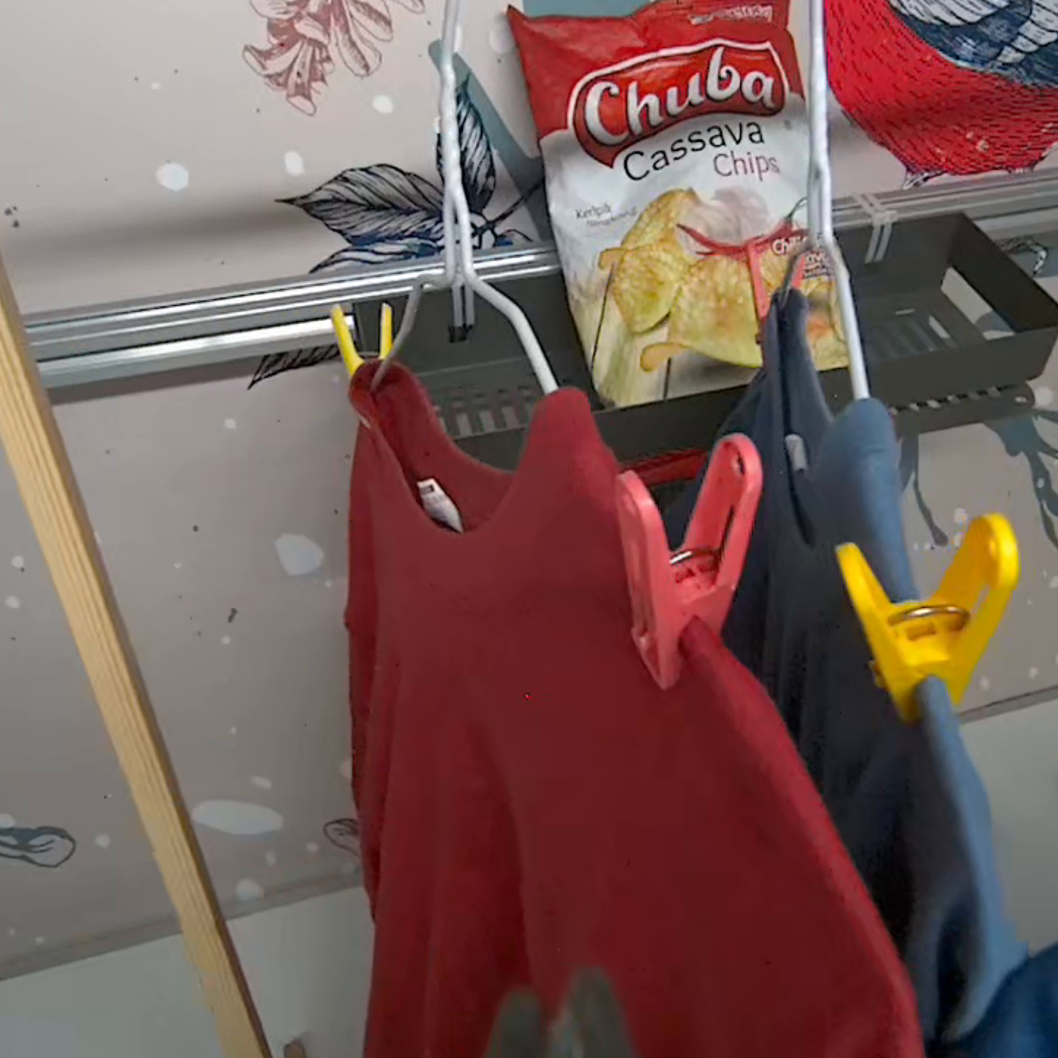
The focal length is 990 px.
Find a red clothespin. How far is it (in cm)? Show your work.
Location: (685, 579)
Edges: (627, 571), (744, 556)
Apparent span = √((744 - 627)² + (571 - 556)²) = 118 px
True span ≈ 2.3 cm
Distance = focal length × true span / apparent span = 990 × 2.3 / 118 = 19.3 cm
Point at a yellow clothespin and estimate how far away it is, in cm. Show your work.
Location: (929, 635)
Edges: (866, 636), (1015, 585)
Apparent span = √((1015 - 866)² + (636 - 585)²) = 157 px
True span ≈ 2.8 cm
Distance = focal length × true span / apparent span = 990 × 2.8 / 157 = 17.7 cm
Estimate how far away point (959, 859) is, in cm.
16.6
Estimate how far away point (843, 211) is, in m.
0.636
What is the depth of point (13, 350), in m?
0.280
